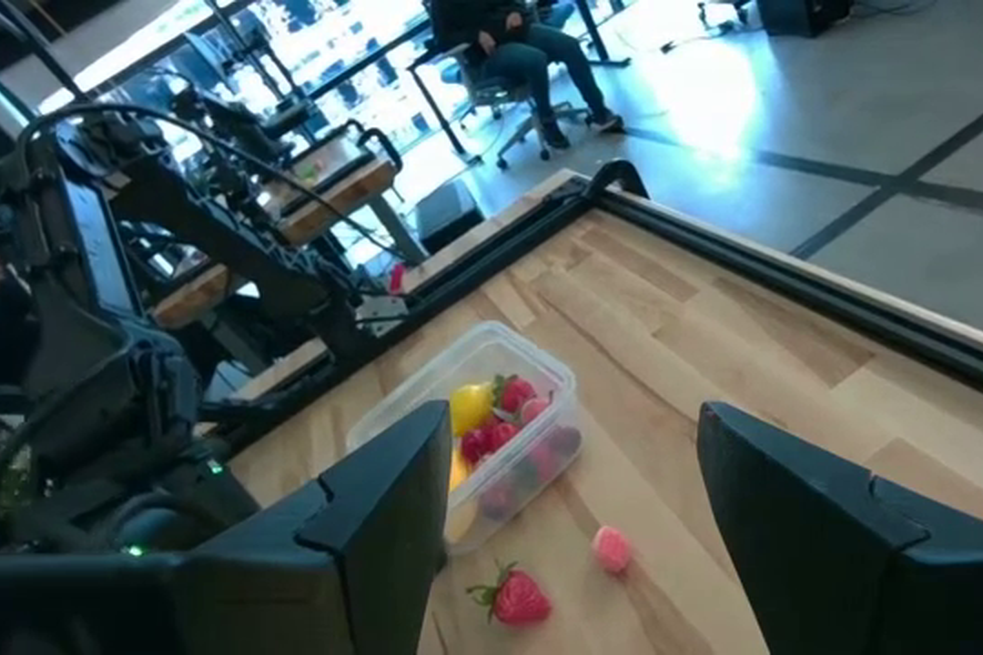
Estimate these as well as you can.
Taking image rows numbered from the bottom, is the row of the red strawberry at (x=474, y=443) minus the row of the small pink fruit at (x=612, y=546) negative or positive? positive
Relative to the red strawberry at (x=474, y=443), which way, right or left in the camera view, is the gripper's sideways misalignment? right
